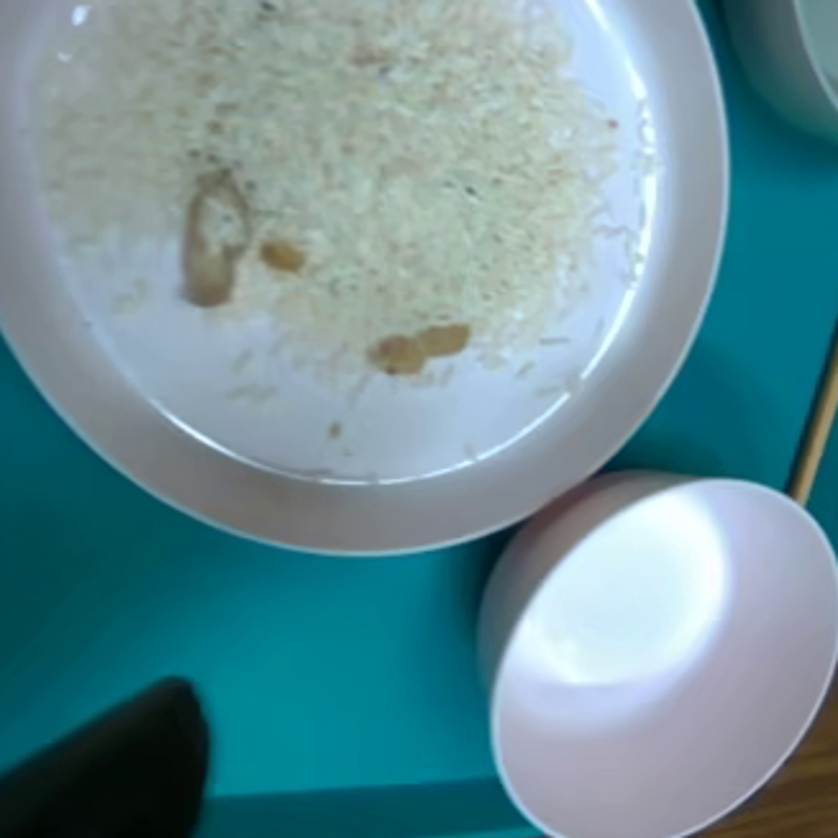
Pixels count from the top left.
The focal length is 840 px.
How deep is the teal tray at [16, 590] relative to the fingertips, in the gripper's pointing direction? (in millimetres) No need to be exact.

99 mm

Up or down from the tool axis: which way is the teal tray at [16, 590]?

Down

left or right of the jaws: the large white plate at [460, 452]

Left

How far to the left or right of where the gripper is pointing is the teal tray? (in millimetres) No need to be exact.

Left by 134 mm

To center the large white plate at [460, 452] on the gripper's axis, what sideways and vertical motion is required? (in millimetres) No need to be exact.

Left by 25 mm, then down by 42 mm

